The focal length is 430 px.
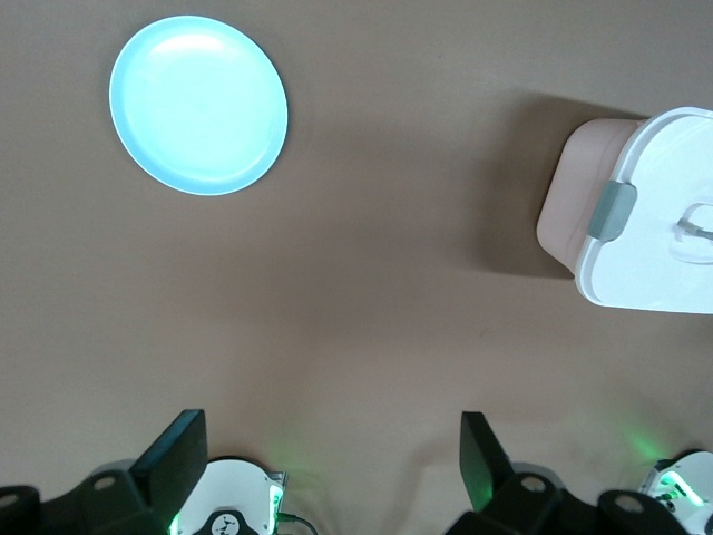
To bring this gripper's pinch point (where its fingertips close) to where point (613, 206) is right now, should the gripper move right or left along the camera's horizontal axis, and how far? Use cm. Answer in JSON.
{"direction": "right", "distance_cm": 28.8}

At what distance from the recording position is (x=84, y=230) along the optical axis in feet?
1.686

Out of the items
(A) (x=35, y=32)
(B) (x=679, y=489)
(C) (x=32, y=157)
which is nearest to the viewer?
(A) (x=35, y=32)

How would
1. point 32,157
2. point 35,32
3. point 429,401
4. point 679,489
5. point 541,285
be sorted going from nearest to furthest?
point 35,32, point 32,157, point 541,285, point 429,401, point 679,489

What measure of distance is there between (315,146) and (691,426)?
40.34 inches

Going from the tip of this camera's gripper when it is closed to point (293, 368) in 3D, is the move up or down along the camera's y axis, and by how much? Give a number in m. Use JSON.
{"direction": "down", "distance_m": 0.085}

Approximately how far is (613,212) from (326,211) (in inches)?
13.24

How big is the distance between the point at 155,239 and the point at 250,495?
42.5cm

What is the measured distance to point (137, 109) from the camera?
18.34 inches

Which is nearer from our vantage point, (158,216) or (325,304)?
(158,216)

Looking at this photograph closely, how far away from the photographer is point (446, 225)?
0.614 metres

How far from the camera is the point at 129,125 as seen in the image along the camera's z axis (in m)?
0.468

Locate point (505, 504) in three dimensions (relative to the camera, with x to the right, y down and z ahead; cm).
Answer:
(3.3, 5.3, 9.8)

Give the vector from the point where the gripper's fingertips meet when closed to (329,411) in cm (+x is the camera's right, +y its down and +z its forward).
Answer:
(-4.1, 16.8, 54.8)

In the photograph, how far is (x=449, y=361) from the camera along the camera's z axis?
0.723 meters

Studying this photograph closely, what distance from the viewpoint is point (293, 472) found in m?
0.754

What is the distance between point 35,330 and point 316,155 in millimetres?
427

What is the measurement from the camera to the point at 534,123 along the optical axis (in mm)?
576

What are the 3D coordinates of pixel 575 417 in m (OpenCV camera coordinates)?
(0.429, 0.289, 0.853)

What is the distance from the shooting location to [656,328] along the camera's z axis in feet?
2.610

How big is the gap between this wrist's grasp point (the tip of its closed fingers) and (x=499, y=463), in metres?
0.069

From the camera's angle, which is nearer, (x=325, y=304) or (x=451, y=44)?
(x=451, y=44)

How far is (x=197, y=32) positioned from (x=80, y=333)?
0.405 meters

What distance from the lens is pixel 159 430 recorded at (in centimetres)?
65.9

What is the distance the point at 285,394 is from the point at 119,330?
256 millimetres

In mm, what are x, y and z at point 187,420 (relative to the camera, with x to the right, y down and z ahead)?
(-56, 48, 139)
